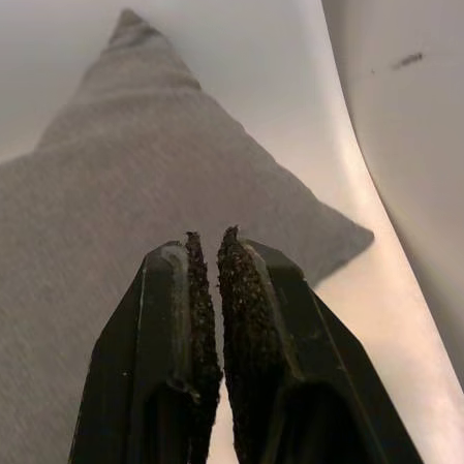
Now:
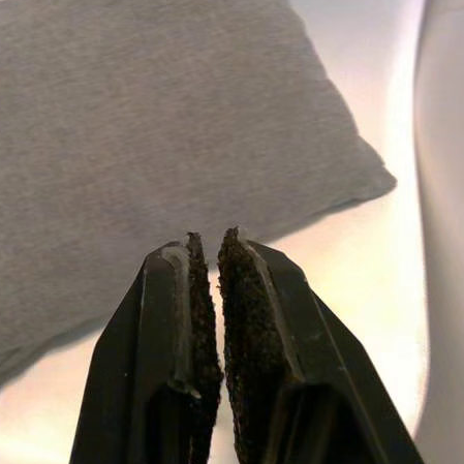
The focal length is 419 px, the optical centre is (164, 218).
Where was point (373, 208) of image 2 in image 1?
[360, 264]
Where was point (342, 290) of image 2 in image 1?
hidden
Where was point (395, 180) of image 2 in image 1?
[371, 232]
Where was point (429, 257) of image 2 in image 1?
[432, 296]
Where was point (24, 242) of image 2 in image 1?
[34, 407]
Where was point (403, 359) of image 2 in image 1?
[443, 411]
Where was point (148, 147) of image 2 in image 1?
[128, 281]
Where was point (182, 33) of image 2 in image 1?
[133, 169]
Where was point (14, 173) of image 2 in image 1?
[12, 341]
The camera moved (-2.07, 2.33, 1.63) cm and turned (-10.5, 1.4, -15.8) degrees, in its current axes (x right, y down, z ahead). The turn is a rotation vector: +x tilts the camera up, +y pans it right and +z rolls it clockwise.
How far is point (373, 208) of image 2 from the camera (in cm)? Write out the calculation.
Same point in image 1: (360, 264)
Lens distortion: small
Corrected for the turn = (360, 264) rotated by (10.5, -1.4, 15.8) degrees = (336, 237)
Shift in x = 336 - 373 = -37 px
Pixels from centre = 336 - 164 = 172 px
Depth = (focal length · move right - pixels from centre · move ahead) / shift = (419 · (-2.07) - 172 · 1.63) / (-37) = (-867.33 - 280.36) / (-37) = -1147.69 / (-37) = 31.0 cm
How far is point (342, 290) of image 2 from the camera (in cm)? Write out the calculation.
Same point in image 1: hidden, so can't triangulate
Estimated depth ≈ 29.5 cm
